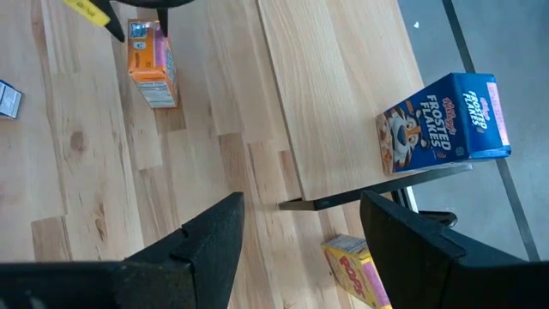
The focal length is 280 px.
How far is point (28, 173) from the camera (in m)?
0.381
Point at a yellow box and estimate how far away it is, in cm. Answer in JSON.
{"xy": [346, 250], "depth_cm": 37.0}
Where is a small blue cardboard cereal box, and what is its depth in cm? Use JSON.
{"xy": [443, 128], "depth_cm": 24.1}
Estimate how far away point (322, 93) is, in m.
0.333
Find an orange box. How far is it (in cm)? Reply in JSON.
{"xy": [151, 68], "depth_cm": 32.1}
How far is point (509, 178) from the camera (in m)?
1.627
